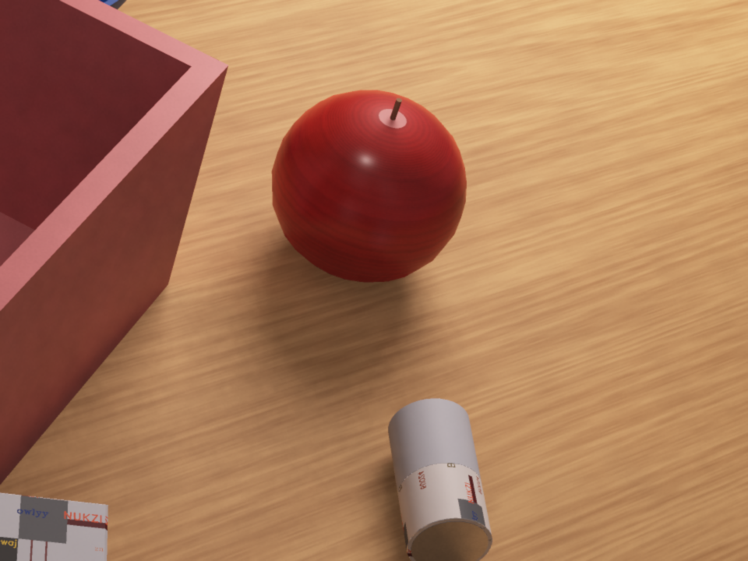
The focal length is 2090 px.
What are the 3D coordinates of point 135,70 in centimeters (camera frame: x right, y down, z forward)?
(-9.2, -8.1, 80.7)

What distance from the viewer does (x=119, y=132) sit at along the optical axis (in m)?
0.829

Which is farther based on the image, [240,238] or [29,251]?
[240,238]

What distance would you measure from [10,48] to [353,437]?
0.207m

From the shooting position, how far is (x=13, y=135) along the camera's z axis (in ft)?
2.798

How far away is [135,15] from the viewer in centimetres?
100.6

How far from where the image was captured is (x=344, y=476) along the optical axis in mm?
830

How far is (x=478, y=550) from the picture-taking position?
2.624ft

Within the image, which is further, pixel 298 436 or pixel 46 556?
pixel 298 436

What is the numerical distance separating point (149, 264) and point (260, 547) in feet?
0.409

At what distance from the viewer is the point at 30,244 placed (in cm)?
70.3

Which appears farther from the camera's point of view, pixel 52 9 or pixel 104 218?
pixel 52 9

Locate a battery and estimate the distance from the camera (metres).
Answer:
[439, 482], 0.797 metres

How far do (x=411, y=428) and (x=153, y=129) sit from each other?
0.519 feet

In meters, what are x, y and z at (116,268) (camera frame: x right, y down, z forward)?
(-0.097, -0.005, 0.789)

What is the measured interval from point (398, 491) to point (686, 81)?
367 mm

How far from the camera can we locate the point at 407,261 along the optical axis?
0.879 metres

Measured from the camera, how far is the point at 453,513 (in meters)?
0.786
